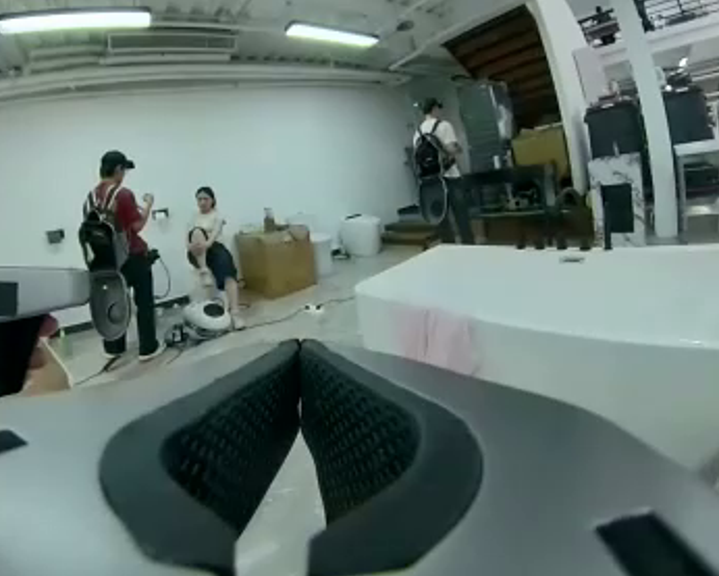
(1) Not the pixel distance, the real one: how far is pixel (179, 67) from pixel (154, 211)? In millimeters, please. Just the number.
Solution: 1536
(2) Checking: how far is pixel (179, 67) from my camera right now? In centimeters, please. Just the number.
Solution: 219.0
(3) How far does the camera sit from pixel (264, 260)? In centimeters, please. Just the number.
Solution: 299.9
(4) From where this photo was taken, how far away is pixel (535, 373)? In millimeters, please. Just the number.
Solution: 934
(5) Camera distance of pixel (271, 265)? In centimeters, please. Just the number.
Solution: 298.5
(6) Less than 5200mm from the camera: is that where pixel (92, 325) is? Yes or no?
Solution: Yes.
